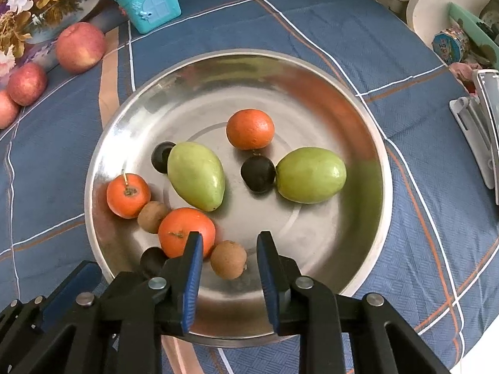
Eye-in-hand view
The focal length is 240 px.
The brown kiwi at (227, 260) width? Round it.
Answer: I'd say 1 inch.
